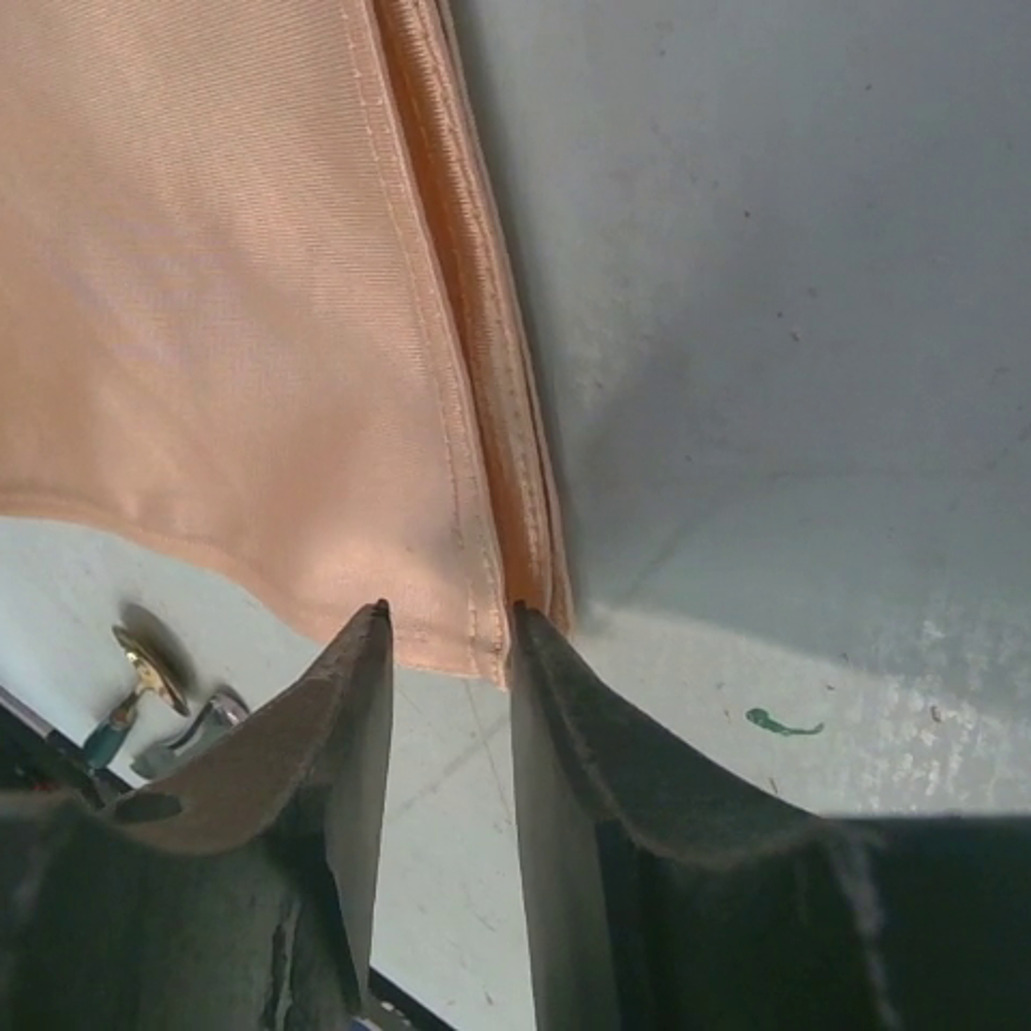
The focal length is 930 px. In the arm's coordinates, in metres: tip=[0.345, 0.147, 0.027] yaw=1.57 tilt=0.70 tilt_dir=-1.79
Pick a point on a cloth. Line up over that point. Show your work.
Cloth: pixel (125, 209)
Where the gripper would land: (488, 584)
Error right in the picture ≈ -0.085 m
Error up in the picture ≈ 0.041 m
Picture right, in the arm's axes = (cos(yaw), sin(yaw)) = (cos(1.57), sin(1.57)) = (0.001, 1.000)
Picture up, in the arm's axes = (-sin(yaw), cos(yaw)) = (-1.000, 0.001)
Move = error right * picture right + error up * picture up = -0.085 * (0.001, 1.000) + 0.041 * (-1.000, 0.001) = (-0.041, -0.085) m
Goal = tip + move = (0.345, 0.147) + (-0.041, -0.085) = (0.304, 0.062) m
Distance to move = sqrt((-0.041)^2 + (-0.085)^2) = 0.094 m
Already lined up (within 0.02 m)? 0.094 >= 0.02, so no
